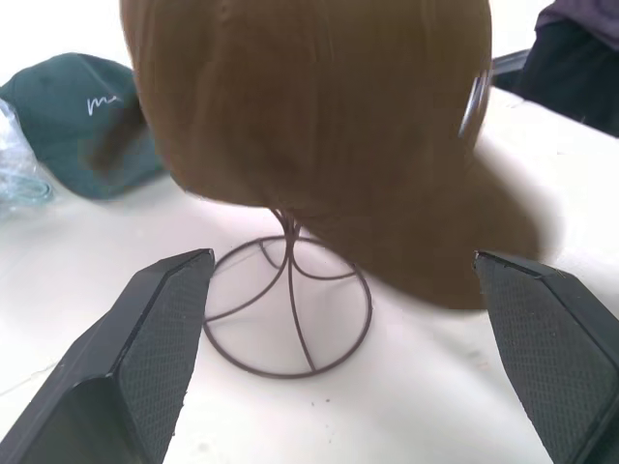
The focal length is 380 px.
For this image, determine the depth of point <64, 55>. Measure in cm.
43.4 cm
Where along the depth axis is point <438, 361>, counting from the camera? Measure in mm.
311 mm
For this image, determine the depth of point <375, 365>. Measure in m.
0.304 m
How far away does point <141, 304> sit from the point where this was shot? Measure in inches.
2.7 in
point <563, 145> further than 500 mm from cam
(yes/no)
yes
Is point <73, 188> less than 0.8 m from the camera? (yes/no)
yes
